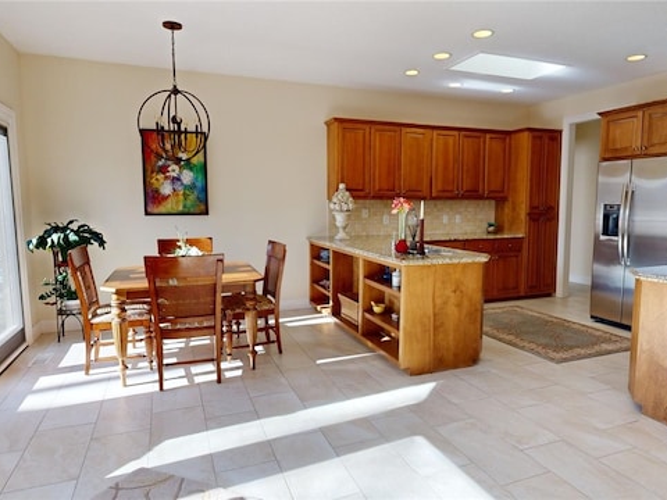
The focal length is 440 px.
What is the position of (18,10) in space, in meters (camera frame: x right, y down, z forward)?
(-2.33, -1.78, 3.41)

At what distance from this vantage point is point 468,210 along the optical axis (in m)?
6.35

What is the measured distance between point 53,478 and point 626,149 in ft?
17.6

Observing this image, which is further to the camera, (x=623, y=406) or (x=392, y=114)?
(x=392, y=114)

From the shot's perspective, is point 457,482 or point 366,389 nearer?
point 457,482

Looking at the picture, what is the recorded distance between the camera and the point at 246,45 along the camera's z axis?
13.4ft

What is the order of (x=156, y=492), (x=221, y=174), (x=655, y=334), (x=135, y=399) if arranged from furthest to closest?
(x=221, y=174), (x=135, y=399), (x=655, y=334), (x=156, y=492)

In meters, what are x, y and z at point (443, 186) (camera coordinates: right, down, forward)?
(1.46, -0.83, 5.78)

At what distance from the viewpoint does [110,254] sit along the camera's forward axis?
4.86 meters

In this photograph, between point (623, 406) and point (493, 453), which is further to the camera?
point (623, 406)

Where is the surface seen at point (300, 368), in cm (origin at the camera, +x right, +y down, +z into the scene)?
(-26, 96, 359)

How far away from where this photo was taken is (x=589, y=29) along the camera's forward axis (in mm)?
3519

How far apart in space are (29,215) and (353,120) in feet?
11.6

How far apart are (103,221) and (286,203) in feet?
6.48

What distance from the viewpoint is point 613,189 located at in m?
4.60

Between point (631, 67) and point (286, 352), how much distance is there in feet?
14.9

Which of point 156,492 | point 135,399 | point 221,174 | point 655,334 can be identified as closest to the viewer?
point 156,492

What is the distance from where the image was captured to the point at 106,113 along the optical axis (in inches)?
185

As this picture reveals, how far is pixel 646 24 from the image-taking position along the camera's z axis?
338 cm

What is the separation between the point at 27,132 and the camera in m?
4.50

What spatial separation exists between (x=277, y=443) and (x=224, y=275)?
1564mm

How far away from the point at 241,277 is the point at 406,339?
140 centimetres

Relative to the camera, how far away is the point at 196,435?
257 centimetres
